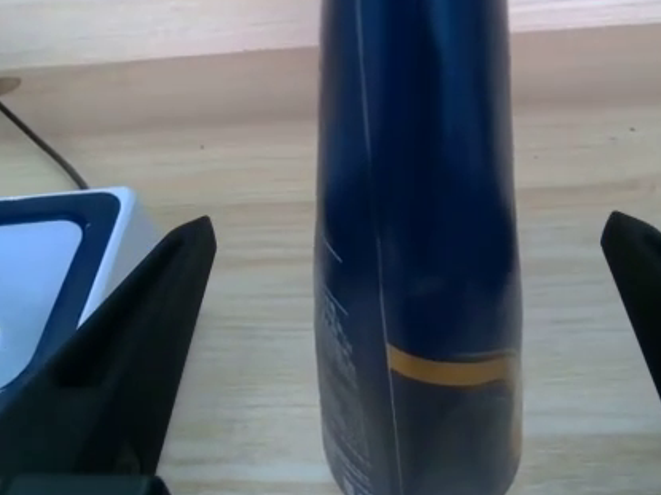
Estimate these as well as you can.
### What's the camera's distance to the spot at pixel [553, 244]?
22.7 centimeters

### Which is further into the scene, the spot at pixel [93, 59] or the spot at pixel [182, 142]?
the spot at pixel [93, 59]

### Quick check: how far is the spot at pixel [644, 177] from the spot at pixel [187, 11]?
34.5 centimeters

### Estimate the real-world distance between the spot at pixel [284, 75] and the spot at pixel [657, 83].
25.7 centimeters

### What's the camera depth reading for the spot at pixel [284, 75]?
39.2 centimeters

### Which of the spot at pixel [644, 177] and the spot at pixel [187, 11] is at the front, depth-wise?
the spot at pixel [644, 177]

